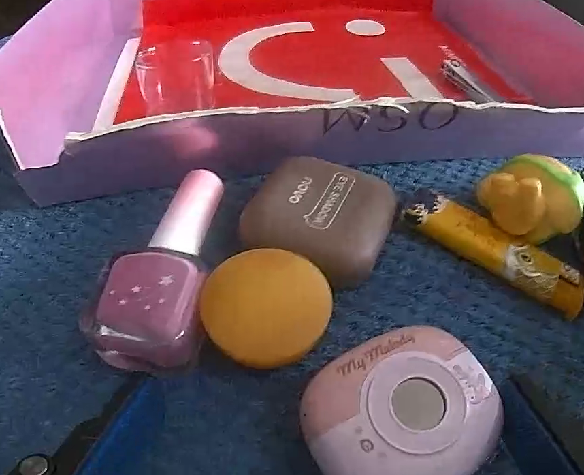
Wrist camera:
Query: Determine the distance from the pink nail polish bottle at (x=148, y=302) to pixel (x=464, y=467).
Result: 9.2 cm
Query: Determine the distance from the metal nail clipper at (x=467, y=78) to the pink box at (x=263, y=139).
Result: 15.4 cm
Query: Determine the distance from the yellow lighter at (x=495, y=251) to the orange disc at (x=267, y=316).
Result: 8.5 cm
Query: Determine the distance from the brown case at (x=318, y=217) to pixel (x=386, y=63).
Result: 17.5 cm
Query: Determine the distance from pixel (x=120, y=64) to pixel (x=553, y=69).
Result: 29.2 cm
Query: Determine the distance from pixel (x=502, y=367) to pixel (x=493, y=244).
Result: 4.6 cm
